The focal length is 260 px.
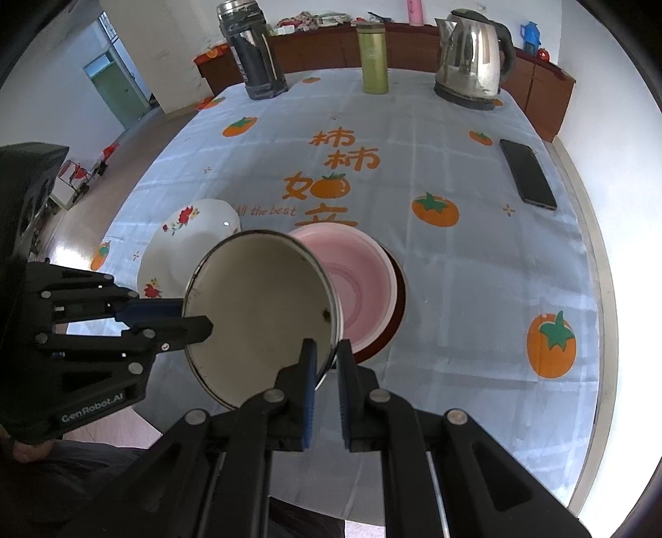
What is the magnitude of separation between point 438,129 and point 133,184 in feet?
10.381

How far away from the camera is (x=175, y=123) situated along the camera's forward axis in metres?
2.718

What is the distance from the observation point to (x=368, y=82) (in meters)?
0.445

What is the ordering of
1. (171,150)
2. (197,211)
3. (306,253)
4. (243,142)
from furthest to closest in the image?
(171,150)
(243,142)
(197,211)
(306,253)

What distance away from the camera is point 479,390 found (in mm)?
202

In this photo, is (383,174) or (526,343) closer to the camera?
(526,343)

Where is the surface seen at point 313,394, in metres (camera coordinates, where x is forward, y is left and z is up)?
(0.087, 0.004, -0.041)

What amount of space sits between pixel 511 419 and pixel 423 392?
10.9 centimetres

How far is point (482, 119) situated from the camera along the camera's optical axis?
0.374 m

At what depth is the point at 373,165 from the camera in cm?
34.9

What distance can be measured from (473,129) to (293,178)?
365 millimetres

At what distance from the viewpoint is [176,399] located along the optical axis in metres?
0.254

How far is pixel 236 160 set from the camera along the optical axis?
0.426m

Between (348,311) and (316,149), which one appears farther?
(316,149)

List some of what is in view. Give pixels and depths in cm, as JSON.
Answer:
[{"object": "pink bowl", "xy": [364, 285], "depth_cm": 24.3}]

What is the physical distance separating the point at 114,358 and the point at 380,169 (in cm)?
37.7

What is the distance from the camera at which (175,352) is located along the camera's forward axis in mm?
281

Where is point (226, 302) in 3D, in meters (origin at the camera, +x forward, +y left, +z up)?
(0.170, 0.068, -0.014)
